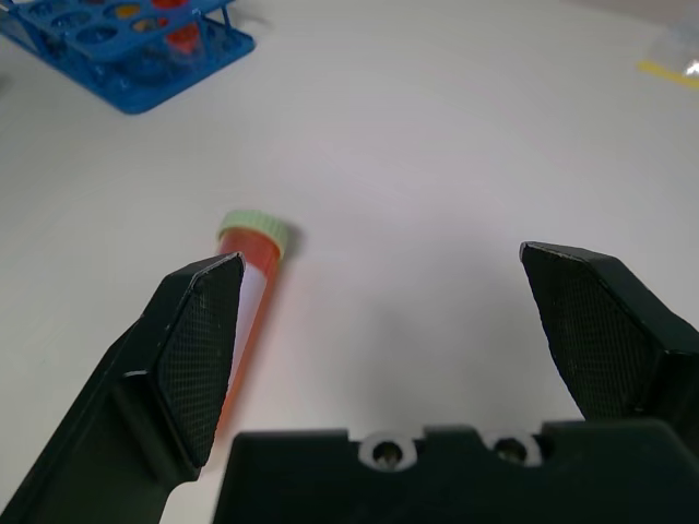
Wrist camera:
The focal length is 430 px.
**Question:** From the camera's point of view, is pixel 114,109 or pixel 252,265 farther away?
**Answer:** That's pixel 114,109.

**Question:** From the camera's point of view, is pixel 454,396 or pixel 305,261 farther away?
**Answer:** That's pixel 305,261.

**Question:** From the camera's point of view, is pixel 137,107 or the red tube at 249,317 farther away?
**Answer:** That's pixel 137,107.

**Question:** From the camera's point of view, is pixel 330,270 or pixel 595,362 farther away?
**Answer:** That's pixel 330,270.

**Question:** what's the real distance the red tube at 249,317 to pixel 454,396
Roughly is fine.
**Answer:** ~4 in

